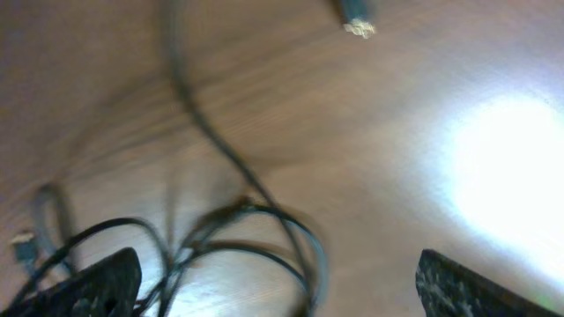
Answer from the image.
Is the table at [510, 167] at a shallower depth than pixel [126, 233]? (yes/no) yes
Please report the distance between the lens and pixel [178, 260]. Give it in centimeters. 26.4 cm
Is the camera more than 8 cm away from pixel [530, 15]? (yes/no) yes
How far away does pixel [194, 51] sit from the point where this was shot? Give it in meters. 0.210 m
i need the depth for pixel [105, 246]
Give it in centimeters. 26.6 cm
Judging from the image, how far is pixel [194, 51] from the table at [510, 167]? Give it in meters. 0.257 m
